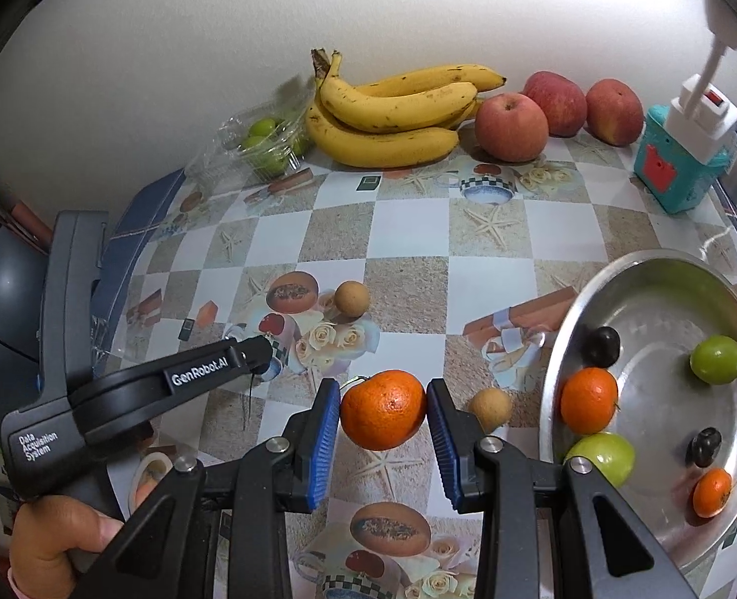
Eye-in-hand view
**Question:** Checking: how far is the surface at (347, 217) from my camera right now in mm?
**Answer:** 277mm.

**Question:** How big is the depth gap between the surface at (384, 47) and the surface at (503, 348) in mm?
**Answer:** 98mm.

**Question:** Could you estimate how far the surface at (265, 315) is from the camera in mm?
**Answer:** 261mm.

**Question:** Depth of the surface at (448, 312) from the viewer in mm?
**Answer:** 211mm.

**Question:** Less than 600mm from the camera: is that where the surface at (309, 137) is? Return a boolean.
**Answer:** True

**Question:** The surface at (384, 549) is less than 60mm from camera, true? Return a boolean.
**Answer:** False

